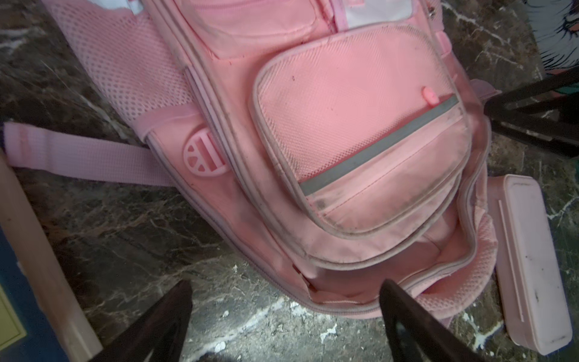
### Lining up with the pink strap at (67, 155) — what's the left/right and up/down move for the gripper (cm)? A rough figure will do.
left 14 and up 4

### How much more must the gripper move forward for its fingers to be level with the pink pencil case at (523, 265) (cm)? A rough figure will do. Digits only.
11

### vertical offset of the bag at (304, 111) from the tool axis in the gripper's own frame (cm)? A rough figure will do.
up 6

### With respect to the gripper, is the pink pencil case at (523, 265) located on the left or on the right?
right

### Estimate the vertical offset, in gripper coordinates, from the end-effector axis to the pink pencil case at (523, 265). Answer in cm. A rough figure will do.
down 12

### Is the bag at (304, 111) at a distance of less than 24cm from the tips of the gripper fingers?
yes

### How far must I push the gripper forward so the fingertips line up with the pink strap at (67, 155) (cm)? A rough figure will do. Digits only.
7

